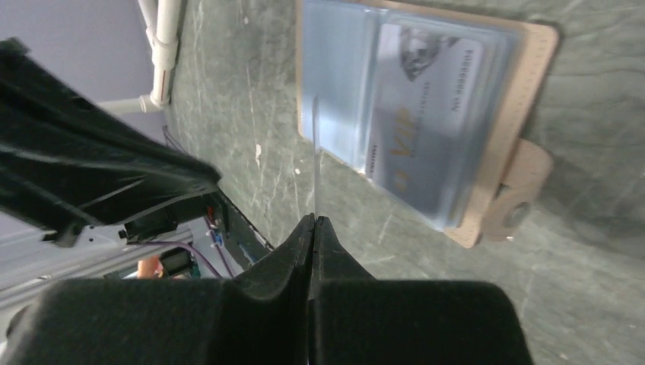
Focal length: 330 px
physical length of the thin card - 8.4 cm
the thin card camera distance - 14.3 cm
